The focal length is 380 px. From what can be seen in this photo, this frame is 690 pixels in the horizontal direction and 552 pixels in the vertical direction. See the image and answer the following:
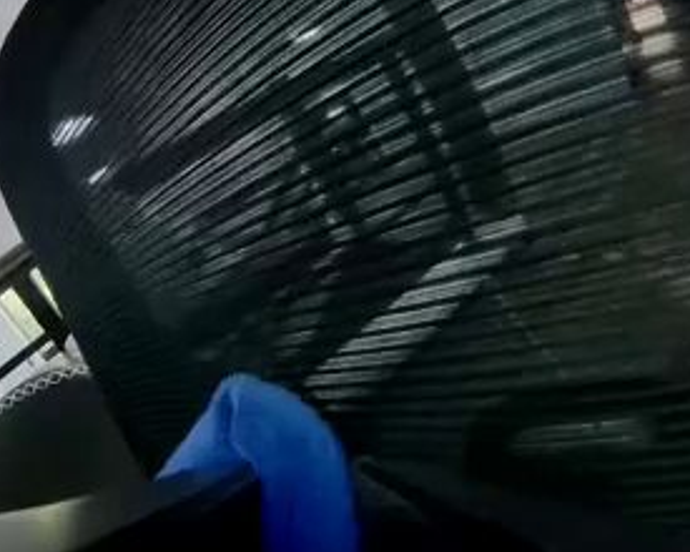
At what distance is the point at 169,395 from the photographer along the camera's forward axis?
0.166m

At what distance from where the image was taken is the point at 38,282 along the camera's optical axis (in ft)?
2.621

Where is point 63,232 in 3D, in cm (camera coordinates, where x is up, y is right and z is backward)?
(2.3, -14.6, -16.7)

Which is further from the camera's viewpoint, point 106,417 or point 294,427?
point 106,417

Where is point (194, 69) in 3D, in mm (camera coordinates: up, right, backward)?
(72, -51, -115)

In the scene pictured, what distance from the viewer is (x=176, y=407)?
166 mm

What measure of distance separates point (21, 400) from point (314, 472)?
0.987ft

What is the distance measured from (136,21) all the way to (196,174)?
6.8 cm

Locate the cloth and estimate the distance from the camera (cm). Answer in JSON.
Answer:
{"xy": [282, 518], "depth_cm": 8.7}

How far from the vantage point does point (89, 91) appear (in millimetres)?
136

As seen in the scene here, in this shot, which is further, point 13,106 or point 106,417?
point 106,417

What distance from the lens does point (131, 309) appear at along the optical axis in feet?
0.525

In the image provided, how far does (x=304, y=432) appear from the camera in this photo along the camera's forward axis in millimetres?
95

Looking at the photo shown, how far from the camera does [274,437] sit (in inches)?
3.69

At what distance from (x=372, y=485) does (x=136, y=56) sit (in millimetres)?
166

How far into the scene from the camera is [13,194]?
0.179 metres

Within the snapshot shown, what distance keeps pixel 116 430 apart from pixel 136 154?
0.930ft

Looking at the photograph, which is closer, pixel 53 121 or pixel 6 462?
pixel 53 121
